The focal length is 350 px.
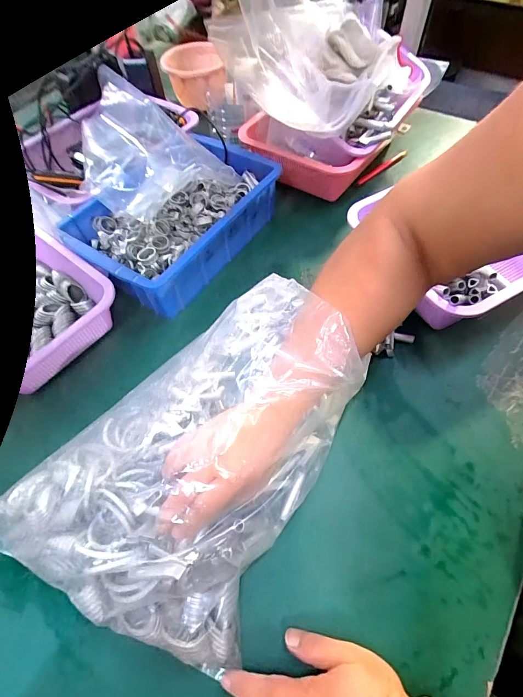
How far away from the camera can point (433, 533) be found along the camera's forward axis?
342 millimetres

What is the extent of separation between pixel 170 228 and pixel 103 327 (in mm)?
159

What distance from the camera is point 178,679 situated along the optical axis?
29.4 centimetres

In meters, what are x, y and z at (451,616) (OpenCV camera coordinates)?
(0.166, 0.234, 0.306)

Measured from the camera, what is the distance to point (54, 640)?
315 millimetres

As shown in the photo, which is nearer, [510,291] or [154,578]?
[154,578]

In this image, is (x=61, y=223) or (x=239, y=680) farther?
(x=61, y=223)

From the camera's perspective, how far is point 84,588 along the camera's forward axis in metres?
0.299

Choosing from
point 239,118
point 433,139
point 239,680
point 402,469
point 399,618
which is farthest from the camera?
point 433,139

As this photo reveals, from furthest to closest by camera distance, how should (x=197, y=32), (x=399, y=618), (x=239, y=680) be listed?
(x=197, y=32) > (x=399, y=618) > (x=239, y=680)

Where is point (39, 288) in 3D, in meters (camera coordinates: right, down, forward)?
(-0.316, -0.085, 0.499)

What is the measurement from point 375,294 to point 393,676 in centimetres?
30.2

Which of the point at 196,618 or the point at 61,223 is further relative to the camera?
the point at 61,223

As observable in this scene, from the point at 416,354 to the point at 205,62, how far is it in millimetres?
669

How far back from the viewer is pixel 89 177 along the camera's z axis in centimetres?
51.5

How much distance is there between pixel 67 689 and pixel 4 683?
0.186ft

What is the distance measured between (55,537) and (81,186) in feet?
1.542

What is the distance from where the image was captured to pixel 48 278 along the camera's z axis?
50.2cm

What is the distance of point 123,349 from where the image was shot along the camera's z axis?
47.4cm

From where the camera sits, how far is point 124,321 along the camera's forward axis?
0.495 m

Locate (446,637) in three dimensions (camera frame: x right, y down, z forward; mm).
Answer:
(158, 247, 299)

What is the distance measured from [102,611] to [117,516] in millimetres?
70

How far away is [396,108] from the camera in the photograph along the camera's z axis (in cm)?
54.4
